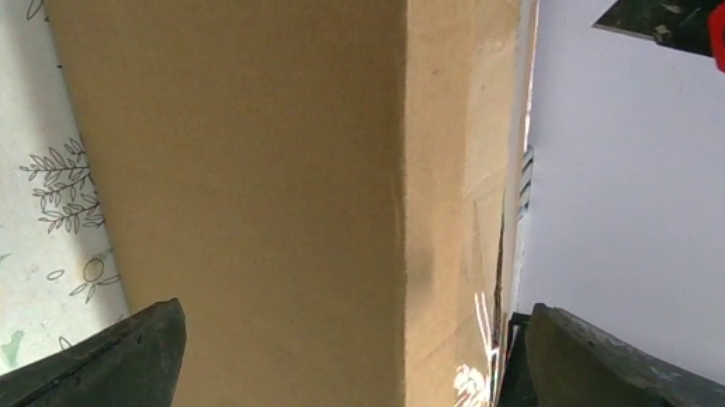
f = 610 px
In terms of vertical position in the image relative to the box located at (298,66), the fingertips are further down.
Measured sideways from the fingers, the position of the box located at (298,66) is 0.013 m to the left.
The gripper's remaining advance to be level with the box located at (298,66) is 0.040 m.
